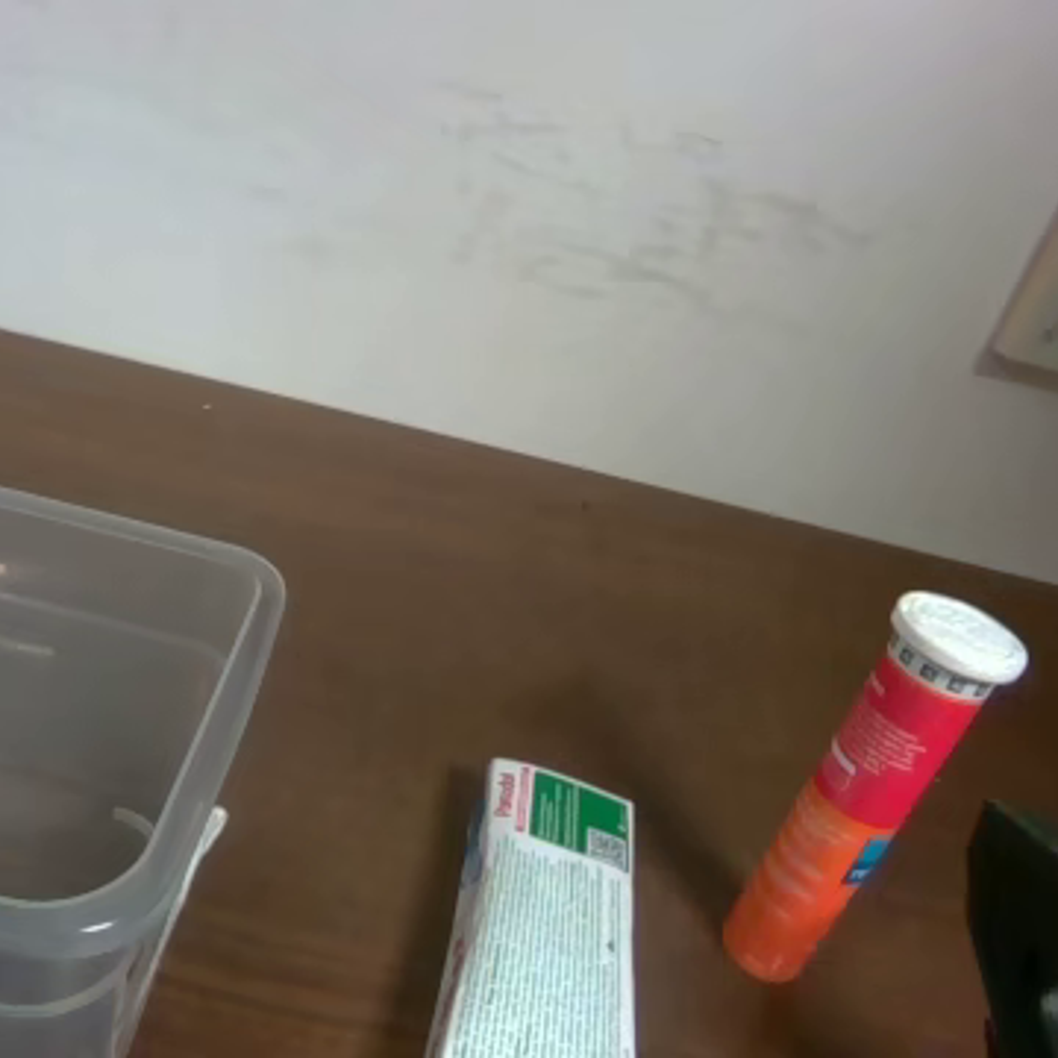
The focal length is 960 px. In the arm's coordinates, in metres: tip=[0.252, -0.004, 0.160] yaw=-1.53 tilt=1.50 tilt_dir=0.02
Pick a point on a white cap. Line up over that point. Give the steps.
White cap: at (959, 636)
Spot straight below the gripper: below the picture
Gap right in the picture ~ 0.151 m
Gap up in the picture ~ 0.140 m
Picture right, in the arm's axes = (cos(yaw), sin(yaw)) = (cos(-1.53), sin(-1.53)) = (0.041, -0.999)
Picture up, in the arm's axes = (-sin(yaw), cos(yaw)) = (0.999, 0.041)
Move = gap right * picture right + gap up * picture up = 0.151 * (0.041, -0.999) + 0.140 * (0.999, 0.041) = (0.146, -0.145) m
Goal = tip + move = (0.252, -0.004) + (0.146, -0.145) = (0.398, -0.149) m
Length of the move = sqrt(0.146**2 + (-0.145)**2) = 0.206 m
Already lined up (within 0.02 m)? 0.206 >= 0.02, so no
